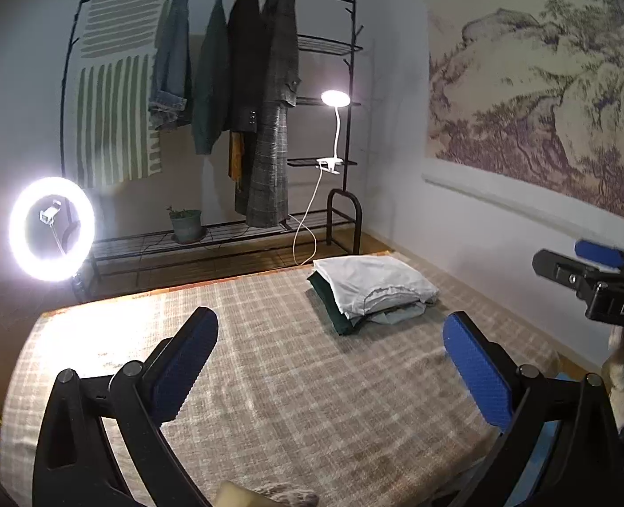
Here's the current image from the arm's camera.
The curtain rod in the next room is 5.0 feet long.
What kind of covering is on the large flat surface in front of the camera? It is covered with a beige and white plaid cloth.
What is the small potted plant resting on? It is resting on the low shelf of the black metal rack.
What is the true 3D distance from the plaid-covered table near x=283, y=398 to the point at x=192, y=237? 37.8 inches
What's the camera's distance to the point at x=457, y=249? 48.5 inches
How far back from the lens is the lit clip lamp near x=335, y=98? 37.3 inches
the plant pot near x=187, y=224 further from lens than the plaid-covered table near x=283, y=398 Yep
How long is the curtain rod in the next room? 5.0 feet
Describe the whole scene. A robot's black grippers with blue pads reach over a broad surface covered in checked cloth, with a small pile of fabric on it. Behind it, a black metal rack holds hanging clothes, and lit lamps brighten the room. A landscape picture hangs on the wall to the right.
